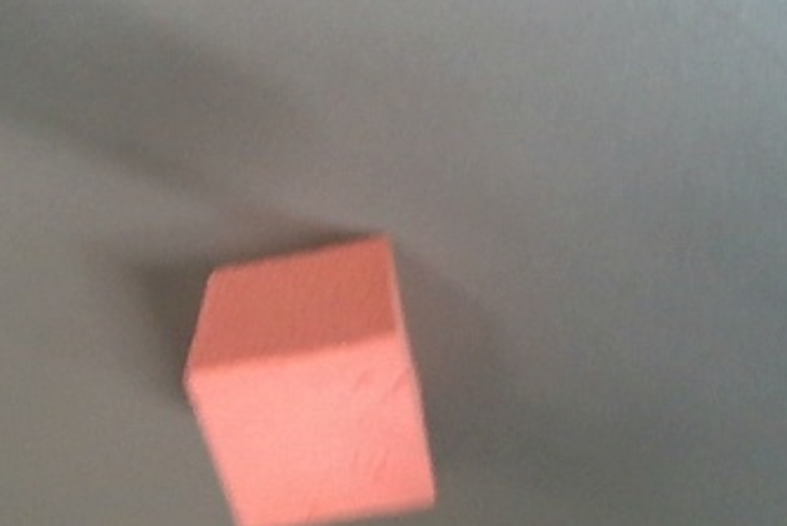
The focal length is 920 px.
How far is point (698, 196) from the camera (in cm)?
27.9
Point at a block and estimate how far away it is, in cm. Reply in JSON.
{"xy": [312, 388], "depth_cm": 25.0}
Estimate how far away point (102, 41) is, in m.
0.263
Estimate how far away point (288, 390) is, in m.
0.251
